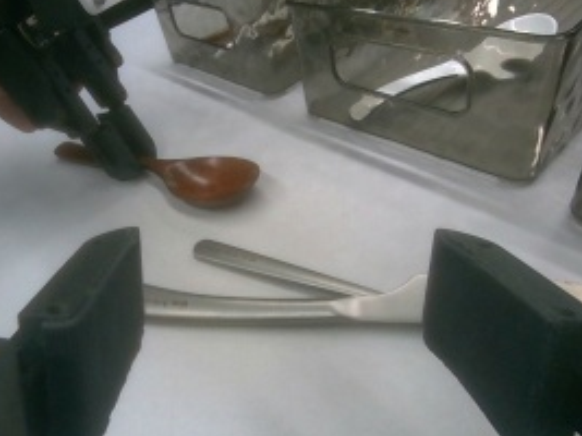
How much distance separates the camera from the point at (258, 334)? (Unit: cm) That's 20.6 centimeters.
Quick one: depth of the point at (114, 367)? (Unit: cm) 7.8 centimeters from the camera.
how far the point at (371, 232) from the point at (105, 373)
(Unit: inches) 7.2 inches or so.
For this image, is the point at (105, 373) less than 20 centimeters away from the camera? yes
